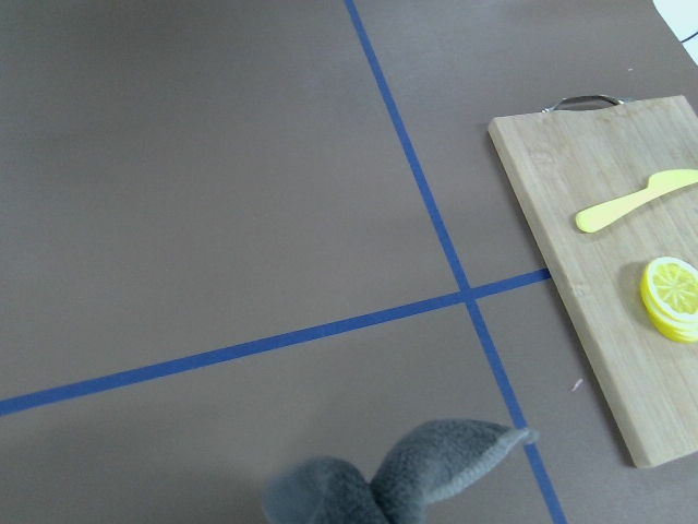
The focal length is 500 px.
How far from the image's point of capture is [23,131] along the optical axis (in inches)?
16.41

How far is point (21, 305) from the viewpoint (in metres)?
0.360

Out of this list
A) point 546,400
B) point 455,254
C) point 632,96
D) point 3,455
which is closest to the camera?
point 3,455

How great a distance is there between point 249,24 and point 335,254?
0.265m

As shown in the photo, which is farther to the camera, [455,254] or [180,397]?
[455,254]

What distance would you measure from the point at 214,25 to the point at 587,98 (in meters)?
0.397

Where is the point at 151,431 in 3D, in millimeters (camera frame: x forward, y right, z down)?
(340, -135, 116)

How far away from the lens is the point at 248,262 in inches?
15.81

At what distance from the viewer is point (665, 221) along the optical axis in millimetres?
471

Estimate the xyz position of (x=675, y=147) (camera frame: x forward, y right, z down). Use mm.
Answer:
(514, 333, -115)

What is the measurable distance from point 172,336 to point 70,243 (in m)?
0.109

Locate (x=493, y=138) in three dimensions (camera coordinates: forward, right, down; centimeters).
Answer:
(49.3, 14.0, -12.0)

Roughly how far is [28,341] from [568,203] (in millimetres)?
452

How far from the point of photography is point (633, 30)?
0.607m

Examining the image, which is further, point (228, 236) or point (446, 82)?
point (446, 82)

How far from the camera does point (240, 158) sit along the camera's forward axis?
44.0 cm

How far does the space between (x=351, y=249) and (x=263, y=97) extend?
172mm

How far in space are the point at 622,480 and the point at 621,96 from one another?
0.399m

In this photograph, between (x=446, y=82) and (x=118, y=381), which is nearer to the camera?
(x=118, y=381)

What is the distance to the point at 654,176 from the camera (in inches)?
19.21

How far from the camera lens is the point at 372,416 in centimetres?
36.9

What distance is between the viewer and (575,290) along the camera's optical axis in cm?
42.5

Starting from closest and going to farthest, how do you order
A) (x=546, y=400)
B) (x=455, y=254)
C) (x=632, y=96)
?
(x=546, y=400) < (x=455, y=254) < (x=632, y=96)
